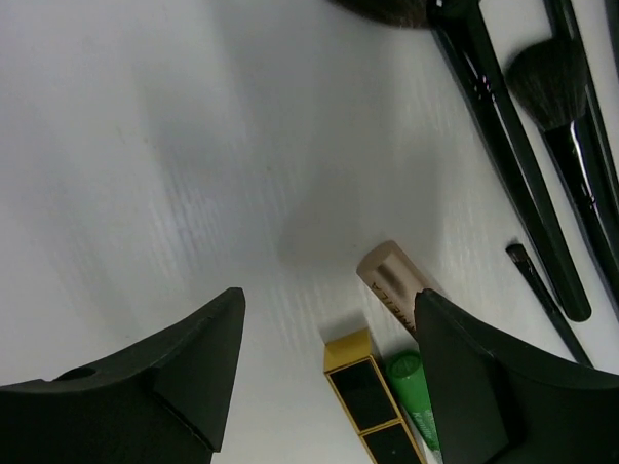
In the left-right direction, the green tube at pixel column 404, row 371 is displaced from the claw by 1.3 inches to the right.
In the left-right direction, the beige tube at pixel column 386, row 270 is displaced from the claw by 0.9 inches to the right.
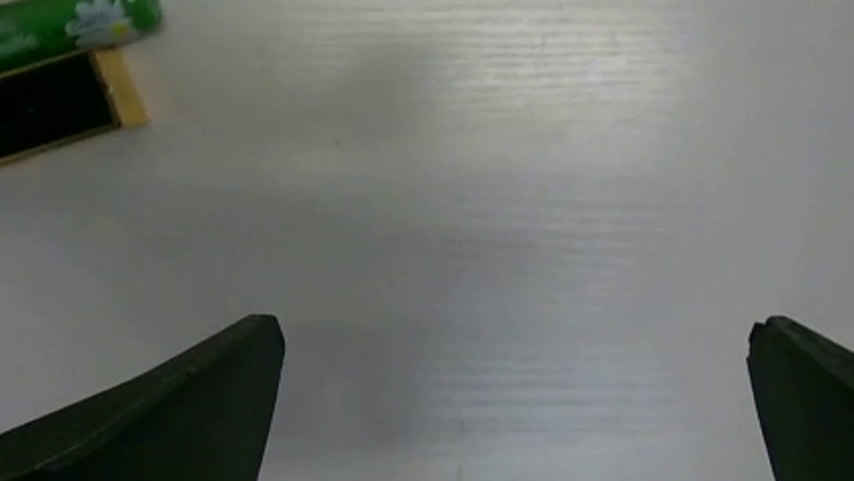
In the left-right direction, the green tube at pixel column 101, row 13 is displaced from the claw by 4.4 inches to the left.
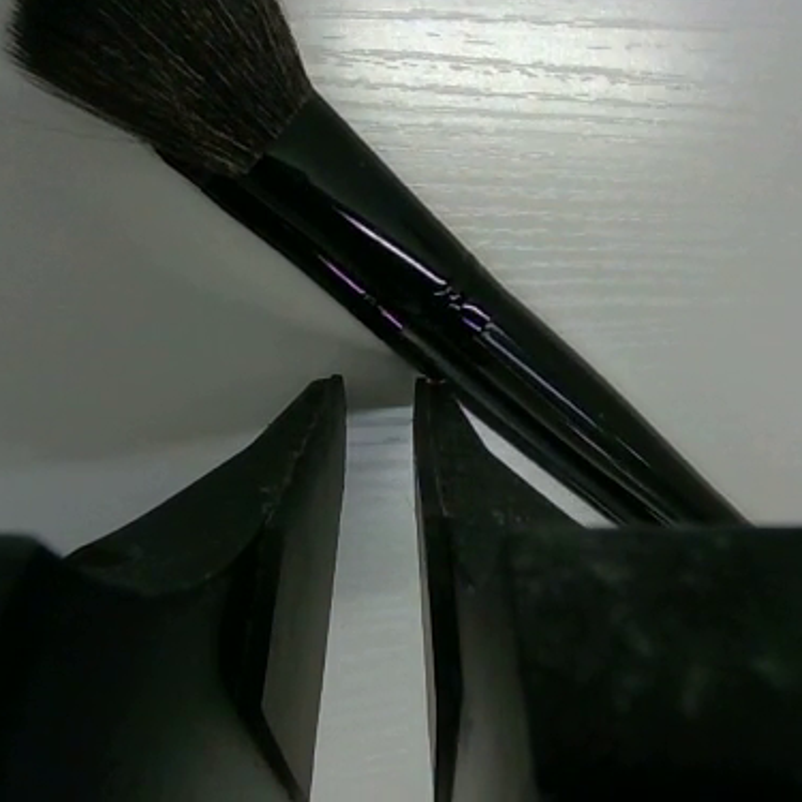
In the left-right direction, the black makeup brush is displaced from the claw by 1.2 inches to the left.
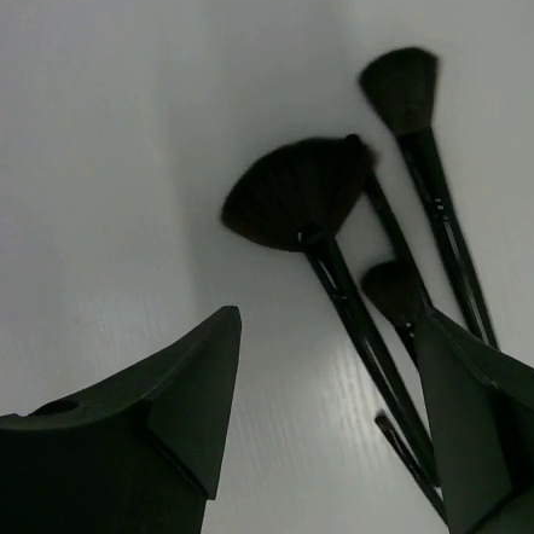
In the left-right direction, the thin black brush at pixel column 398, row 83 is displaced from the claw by 1.3 inches to the right.
